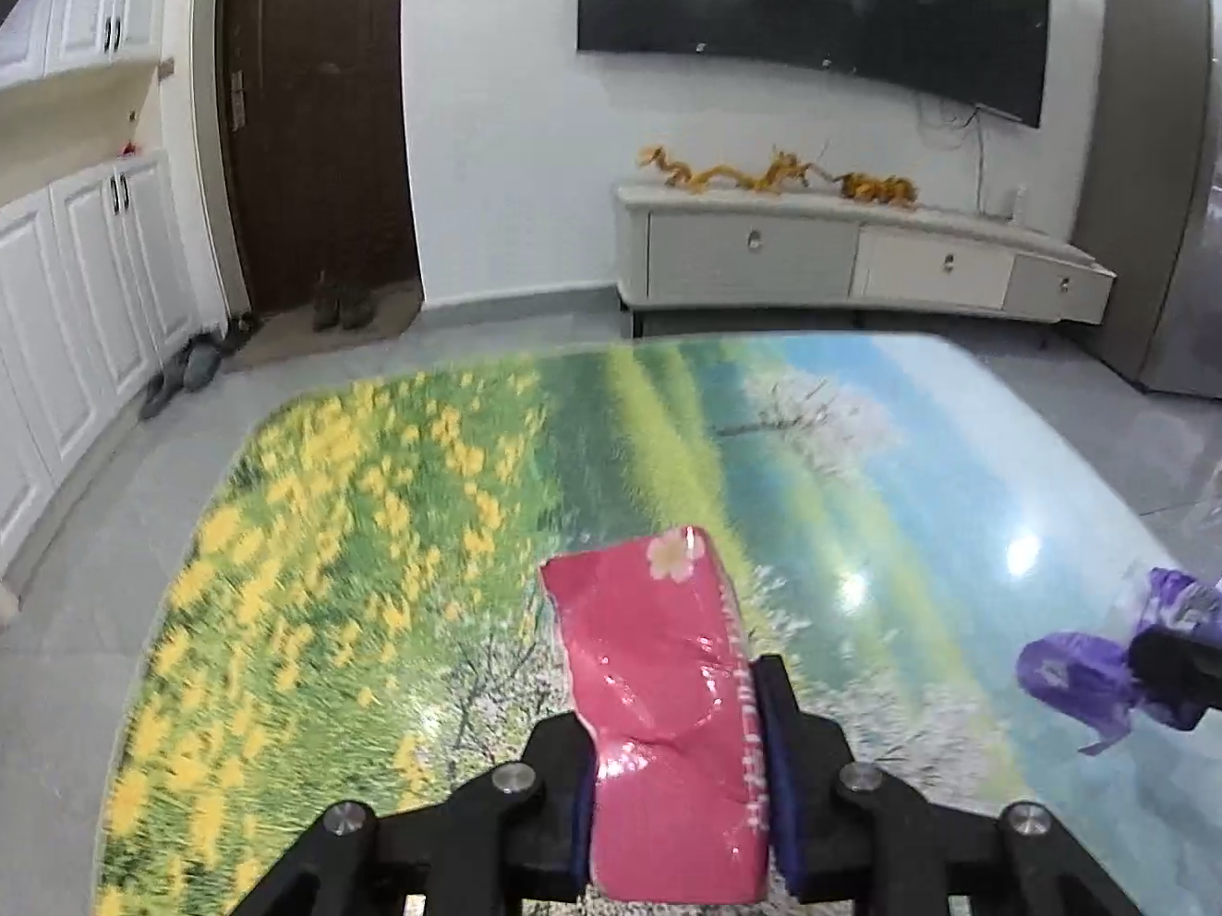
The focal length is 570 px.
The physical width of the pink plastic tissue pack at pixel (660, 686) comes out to 3 centimeters.
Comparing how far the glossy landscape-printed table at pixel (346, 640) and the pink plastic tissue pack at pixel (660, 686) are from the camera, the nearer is the pink plastic tissue pack.
